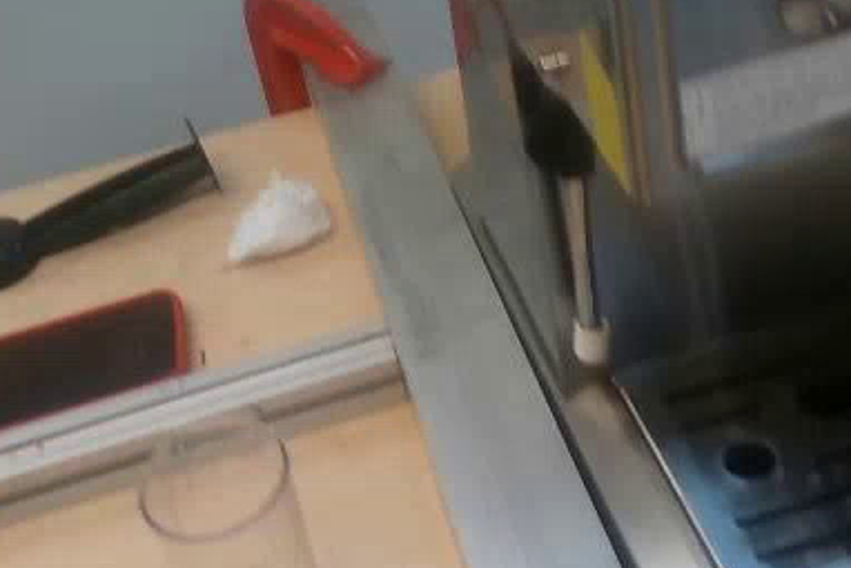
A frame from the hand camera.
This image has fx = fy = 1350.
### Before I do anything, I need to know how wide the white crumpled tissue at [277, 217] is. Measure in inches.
2.1

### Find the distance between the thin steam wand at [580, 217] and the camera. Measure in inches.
19.3

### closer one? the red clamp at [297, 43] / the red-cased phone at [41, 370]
red-cased phone

